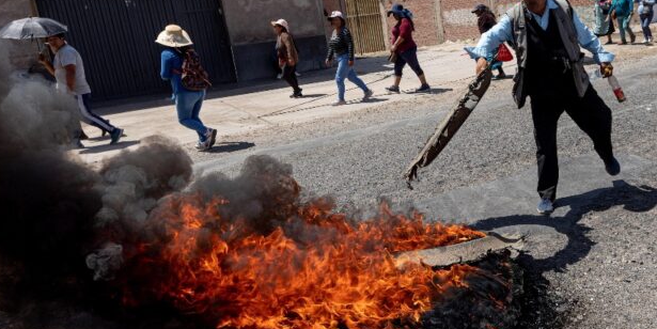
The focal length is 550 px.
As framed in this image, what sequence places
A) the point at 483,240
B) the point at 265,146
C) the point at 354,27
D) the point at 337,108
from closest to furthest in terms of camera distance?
1. the point at 483,240
2. the point at 265,146
3. the point at 337,108
4. the point at 354,27

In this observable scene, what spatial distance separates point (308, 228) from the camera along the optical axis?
142 inches

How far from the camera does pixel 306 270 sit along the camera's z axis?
3.21 metres

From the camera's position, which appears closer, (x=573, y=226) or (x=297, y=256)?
(x=297, y=256)

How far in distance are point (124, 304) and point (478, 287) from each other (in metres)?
2.09

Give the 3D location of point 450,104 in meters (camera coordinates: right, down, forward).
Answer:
(2.30, -1.14, 10.53)

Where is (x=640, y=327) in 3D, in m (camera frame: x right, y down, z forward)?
(1.71, 0.90, 3.07)

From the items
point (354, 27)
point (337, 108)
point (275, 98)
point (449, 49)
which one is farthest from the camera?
point (354, 27)

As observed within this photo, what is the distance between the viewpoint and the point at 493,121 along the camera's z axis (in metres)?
8.37

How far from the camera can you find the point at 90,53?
15289mm

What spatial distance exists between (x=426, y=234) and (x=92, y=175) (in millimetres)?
2344

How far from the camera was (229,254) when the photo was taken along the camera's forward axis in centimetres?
330

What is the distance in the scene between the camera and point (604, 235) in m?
4.19

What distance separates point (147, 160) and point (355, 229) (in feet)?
5.48

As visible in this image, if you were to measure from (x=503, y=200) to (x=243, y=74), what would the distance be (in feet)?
44.6

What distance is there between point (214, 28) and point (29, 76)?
13188 millimetres

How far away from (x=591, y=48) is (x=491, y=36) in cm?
90

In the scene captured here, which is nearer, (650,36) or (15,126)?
(15,126)

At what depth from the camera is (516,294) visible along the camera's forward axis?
3.34 m

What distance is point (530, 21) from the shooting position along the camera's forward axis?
4.38m

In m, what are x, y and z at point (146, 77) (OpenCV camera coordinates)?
(-5.44, -2.61, 16.26)

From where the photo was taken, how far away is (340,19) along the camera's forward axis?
38.0 feet
